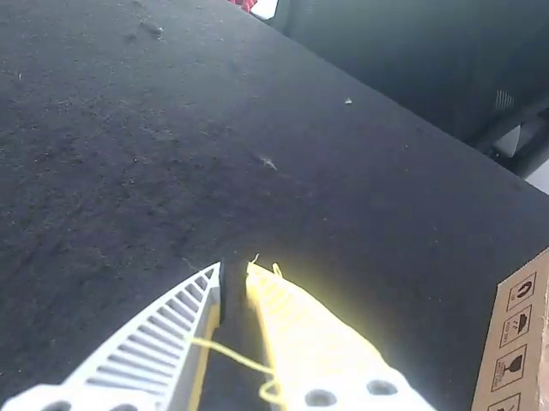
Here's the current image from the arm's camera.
Between pixel <111, 63> and the box at <515, 335>, the distance is 0.331 m.
Checking pixel <292, 397> against the box at <515, 335>, the one with less depth is pixel <292, 397>.
The straight-line distance between pixel <292, 397> and pixel <276, 140> is 0.247 m.
Checking pixel <495, 313> against pixel <182, 20>, the one with less depth is pixel <495, 313>.
Looking at pixel <111, 63> and pixel <347, 50>, the one further back is pixel <347, 50>.
A straight line from pixel <347, 50> to pixel <495, 313> would be 0.430 m long.
The vector from pixel <182, 20> to pixel <65, 164> has a length of 0.211 m.
